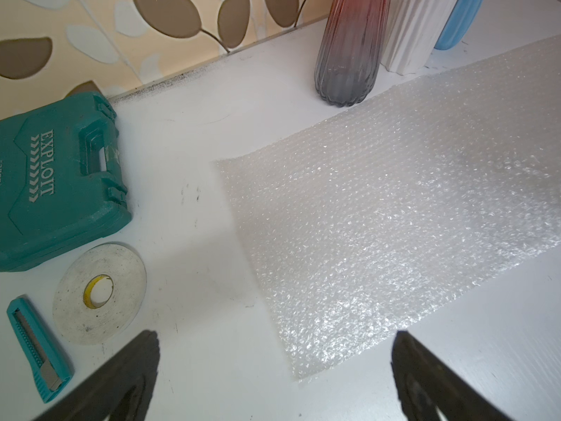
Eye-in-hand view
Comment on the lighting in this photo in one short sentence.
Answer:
The scene is brightly lit, with shiny glints on the plastic sheet.
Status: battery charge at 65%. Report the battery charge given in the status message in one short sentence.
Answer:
The battery charge is 65%.
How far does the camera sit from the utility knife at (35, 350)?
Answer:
0.289 metres
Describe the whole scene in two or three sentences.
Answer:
A sheet of bubble wrap lies flat on a white surface, with a reddish-grey ribbed glass vase, a white ribbed object and a blue object near its far edge. On the left are a teal case marked EXPLOIT, a roll of tape and a teal utility knife. A tiled wall with a leaf pattern runs along the back, and two dark gripper fingers show at the bottom.
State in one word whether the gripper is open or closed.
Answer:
Open
